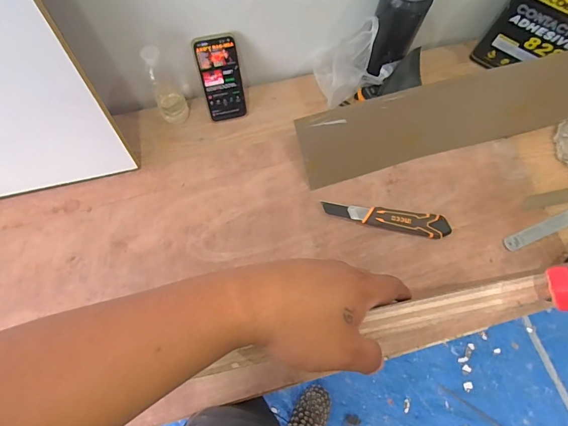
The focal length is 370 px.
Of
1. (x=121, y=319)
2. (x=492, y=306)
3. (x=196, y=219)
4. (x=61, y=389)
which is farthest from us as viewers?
(x=196, y=219)

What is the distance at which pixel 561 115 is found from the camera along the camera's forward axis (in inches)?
30.62

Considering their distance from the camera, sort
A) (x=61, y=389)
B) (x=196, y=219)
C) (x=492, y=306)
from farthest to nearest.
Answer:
1. (x=196, y=219)
2. (x=492, y=306)
3. (x=61, y=389)

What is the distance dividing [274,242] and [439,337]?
0.340 m

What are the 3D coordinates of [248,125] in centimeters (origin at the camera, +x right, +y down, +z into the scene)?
(-7.5, -18.2, 75.9)

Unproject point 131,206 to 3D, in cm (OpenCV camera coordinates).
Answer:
(-28.7, -1.2, 69.1)

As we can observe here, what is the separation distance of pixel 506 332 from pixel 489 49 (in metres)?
0.941

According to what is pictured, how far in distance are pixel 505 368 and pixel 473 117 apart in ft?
2.999

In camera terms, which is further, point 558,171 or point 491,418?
point 491,418

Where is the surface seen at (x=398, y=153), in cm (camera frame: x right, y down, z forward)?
(23.0, -11.9, 73.3)

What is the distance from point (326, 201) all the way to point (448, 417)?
3.052ft

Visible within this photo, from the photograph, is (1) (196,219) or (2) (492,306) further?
(1) (196,219)

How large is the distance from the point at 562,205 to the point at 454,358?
696 mm

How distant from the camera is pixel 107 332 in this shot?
21.0 cm

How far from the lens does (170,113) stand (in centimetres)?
74.2

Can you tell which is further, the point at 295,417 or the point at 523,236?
the point at 295,417

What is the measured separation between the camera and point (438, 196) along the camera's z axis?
28.36 inches

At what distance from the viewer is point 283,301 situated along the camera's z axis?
0.229 metres

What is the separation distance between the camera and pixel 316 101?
78.6 centimetres

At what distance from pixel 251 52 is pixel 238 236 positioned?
377 millimetres

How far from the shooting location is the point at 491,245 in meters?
0.693

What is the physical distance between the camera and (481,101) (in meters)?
0.732

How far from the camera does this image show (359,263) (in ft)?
2.246
